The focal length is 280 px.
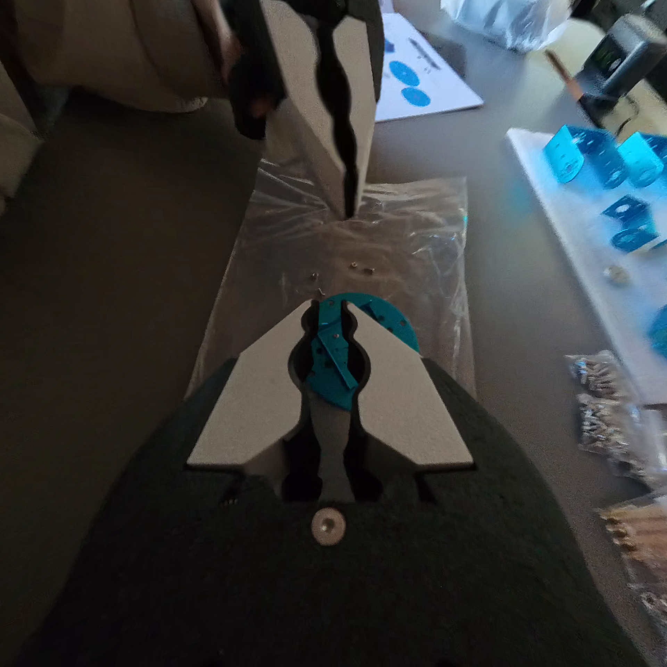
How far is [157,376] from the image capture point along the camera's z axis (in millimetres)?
159

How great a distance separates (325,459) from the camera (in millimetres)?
155

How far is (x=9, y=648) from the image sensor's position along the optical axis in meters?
0.110

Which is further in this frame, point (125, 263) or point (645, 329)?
point (645, 329)

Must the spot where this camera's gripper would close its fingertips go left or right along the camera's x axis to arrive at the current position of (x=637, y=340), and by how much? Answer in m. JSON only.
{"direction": "right", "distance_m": 0.244}

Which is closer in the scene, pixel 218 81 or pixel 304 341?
pixel 304 341

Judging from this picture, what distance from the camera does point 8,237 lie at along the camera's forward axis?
177 mm

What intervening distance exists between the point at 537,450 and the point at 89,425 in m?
0.258

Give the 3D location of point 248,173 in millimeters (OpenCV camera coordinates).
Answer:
(-71, -134, 234)

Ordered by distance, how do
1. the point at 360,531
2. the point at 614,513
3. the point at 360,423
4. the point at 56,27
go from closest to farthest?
1. the point at 360,531
2. the point at 360,423
3. the point at 614,513
4. the point at 56,27

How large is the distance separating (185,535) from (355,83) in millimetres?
209

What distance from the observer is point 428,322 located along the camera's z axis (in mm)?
203

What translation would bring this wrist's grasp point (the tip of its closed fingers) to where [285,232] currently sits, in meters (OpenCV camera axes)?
(-0.036, -0.062, 0.063)

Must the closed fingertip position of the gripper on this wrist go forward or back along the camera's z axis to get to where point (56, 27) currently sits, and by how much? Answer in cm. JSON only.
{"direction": "forward", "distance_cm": 3.6}

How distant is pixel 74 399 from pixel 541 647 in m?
0.198

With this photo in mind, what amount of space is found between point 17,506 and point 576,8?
9.129ft

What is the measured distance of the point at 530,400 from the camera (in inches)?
7.50

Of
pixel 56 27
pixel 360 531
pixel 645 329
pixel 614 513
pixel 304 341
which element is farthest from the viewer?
pixel 645 329

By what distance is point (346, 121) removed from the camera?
15.7 cm

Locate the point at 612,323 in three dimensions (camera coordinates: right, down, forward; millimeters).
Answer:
(227, -8, 227)

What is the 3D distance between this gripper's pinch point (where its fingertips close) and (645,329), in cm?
26.9

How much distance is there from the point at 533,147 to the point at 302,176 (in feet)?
0.895

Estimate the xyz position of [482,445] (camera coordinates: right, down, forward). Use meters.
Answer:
(0.036, 0.027, 0.067)

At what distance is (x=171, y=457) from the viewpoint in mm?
65

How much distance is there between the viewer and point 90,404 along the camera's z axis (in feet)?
0.486

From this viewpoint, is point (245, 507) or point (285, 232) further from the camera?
point (285, 232)

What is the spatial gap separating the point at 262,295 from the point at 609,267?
0.298 metres
